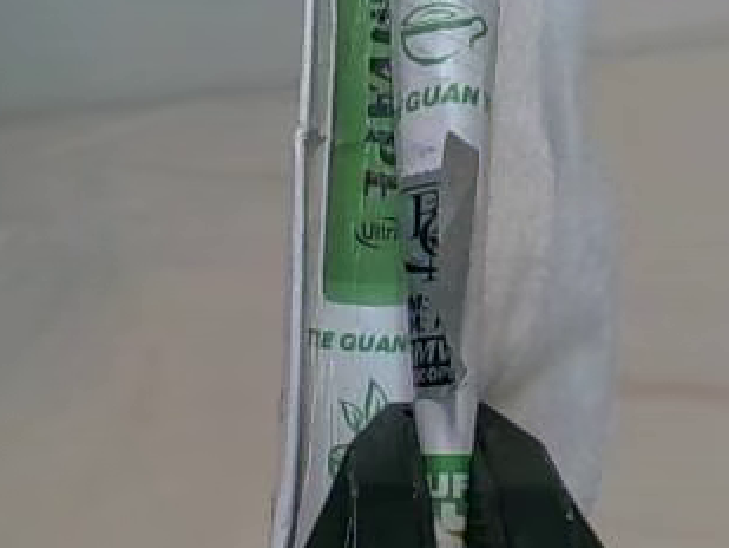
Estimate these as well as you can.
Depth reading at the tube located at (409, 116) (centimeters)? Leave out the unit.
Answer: 11.1
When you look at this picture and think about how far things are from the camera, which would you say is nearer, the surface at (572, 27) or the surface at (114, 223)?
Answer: surface at (572, 27)
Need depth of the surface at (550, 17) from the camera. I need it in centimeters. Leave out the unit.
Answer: 13.8
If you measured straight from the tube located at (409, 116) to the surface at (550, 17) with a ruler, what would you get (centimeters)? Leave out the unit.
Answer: 3.9
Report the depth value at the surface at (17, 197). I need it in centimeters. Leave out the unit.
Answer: 95.9
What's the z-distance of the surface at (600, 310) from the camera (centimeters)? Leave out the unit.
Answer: 13.0
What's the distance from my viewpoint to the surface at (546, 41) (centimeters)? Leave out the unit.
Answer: 13.7
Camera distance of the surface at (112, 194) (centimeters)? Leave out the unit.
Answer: 91.9
